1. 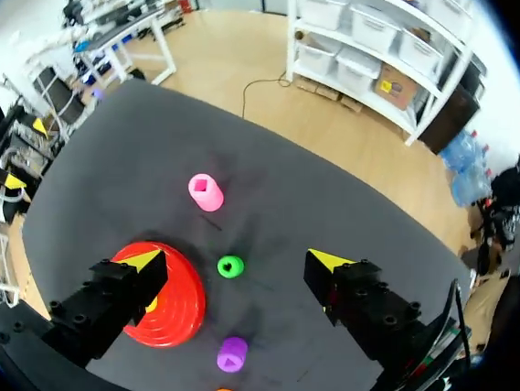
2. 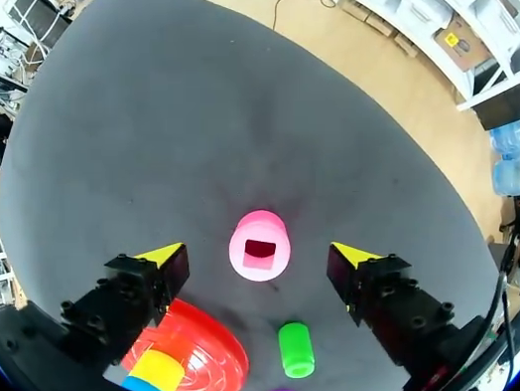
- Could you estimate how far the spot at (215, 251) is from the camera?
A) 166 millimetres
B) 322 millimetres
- A)
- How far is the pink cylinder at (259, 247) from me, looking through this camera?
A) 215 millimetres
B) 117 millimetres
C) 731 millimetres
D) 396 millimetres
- B)
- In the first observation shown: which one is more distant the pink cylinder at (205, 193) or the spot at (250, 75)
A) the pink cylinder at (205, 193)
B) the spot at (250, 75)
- B)
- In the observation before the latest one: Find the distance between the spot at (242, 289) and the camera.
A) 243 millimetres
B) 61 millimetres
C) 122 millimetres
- A)
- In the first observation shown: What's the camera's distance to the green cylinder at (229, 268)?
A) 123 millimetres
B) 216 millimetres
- B)
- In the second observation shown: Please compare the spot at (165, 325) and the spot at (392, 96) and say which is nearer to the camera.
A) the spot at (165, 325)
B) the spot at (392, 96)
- A)
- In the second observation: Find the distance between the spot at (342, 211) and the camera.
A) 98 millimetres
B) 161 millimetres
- B)
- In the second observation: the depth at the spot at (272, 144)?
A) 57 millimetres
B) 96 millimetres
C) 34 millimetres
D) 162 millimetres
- D)
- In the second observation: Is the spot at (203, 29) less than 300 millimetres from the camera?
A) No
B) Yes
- B)
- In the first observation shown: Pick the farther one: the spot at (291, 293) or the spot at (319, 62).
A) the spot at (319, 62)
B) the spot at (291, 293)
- A)
